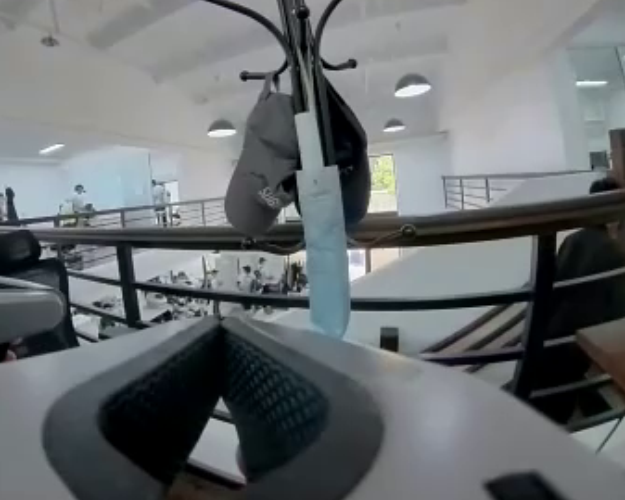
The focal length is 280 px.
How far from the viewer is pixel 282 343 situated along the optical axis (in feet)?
0.308

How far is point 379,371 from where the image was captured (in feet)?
0.265

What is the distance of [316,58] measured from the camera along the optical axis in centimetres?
42.8

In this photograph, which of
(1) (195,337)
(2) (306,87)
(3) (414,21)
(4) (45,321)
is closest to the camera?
(1) (195,337)

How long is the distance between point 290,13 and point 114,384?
57.4cm

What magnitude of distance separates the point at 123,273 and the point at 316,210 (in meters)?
0.956

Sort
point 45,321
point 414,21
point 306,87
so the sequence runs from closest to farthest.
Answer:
point 45,321 → point 306,87 → point 414,21

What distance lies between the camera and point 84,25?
1.650m

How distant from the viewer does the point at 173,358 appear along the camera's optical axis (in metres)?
0.078

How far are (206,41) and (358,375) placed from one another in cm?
374.2

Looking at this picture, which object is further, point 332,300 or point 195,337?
point 332,300

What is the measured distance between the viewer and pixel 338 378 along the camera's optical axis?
0.077 metres

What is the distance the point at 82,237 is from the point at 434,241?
132.2 cm

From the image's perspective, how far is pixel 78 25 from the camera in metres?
1.613

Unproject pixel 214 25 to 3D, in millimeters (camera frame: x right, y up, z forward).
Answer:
(-948, 2503, 2360)

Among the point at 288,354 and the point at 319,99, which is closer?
the point at 288,354

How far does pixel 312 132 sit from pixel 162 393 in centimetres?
40.7

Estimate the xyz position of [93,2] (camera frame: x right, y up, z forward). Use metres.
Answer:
(-1.947, 2.363, 1.456)

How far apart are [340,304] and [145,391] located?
0.398 metres

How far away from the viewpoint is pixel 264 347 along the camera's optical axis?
91mm

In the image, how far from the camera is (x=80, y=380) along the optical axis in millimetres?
54

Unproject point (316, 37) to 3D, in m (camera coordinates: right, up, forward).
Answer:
(0.029, 0.367, 0.419)

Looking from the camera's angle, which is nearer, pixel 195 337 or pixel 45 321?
pixel 195 337
